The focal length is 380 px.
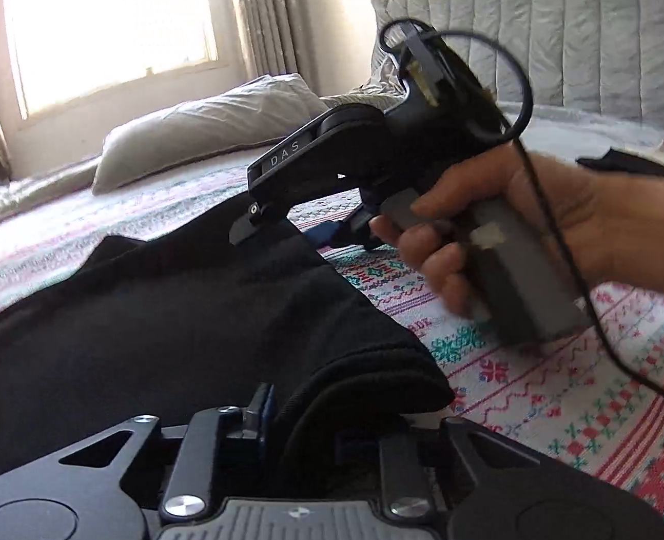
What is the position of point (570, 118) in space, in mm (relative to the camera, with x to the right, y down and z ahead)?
(744, -486, 952)

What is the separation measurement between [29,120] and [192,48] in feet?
3.784

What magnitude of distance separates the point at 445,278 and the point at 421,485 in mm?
131

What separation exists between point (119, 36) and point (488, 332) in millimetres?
2694

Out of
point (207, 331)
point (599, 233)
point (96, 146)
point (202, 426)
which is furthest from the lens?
point (96, 146)

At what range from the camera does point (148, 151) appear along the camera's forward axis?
792 mm

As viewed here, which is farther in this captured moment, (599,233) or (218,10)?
(218,10)

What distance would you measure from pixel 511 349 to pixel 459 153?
10.7 cm

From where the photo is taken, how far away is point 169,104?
6.892ft

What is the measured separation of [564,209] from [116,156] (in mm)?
878

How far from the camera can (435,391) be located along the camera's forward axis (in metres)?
0.107

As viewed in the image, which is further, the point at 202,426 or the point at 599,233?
the point at 599,233

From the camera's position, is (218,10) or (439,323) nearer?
(439,323)

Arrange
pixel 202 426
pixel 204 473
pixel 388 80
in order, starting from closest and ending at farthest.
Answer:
pixel 204 473 → pixel 202 426 → pixel 388 80

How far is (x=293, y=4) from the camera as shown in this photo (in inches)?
80.40

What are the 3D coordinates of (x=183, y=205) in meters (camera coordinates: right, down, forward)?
(-0.202, -0.092, 0.492)

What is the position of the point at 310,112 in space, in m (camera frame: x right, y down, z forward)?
(-0.048, -0.393, 0.894)

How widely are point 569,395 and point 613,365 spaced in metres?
0.038

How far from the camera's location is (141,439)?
75 millimetres

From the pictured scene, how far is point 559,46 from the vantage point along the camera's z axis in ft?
3.064

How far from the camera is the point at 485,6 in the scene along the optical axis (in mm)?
1130

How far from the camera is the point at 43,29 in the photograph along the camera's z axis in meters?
1.570

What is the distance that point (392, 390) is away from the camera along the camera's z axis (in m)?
0.103
